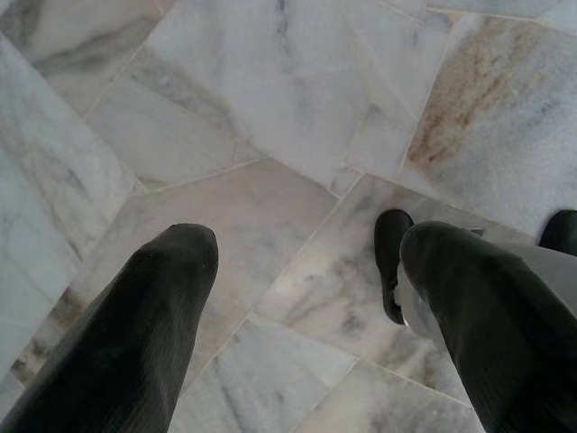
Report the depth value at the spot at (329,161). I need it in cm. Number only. 64.4
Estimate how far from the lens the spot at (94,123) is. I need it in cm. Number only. 70.0
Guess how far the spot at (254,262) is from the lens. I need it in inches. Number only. 26.5
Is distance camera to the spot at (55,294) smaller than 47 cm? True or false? False.
